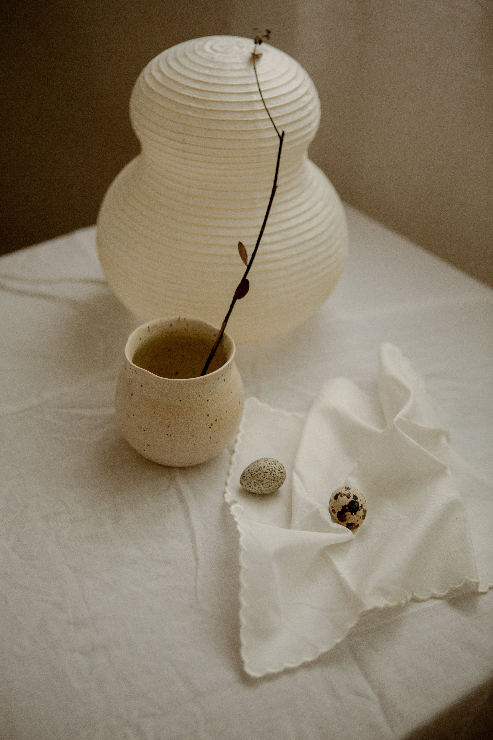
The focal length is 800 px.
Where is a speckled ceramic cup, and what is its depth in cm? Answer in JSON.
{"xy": [178, 392], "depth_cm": 52.0}
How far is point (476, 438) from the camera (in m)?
0.611
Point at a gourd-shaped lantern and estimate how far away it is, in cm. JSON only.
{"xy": [222, 192], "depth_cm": 59.5}
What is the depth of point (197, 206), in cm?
59.9
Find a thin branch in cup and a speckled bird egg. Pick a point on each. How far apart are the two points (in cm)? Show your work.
Thin branch in cup: pixel (242, 247), depth: about 52.2 cm
Speckled bird egg: pixel (263, 476), depth: about 54.6 cm
Offset in the image plane: about 15.3 cm
Depth offset = 54.6 - 52.2 = 2.4 cm
Total distance = sqrt(offset in the image plane^2 + depth offset^2) = sqrt(15.3^2 + 2.4^2) = 15.5 cm
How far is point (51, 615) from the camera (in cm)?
48.8
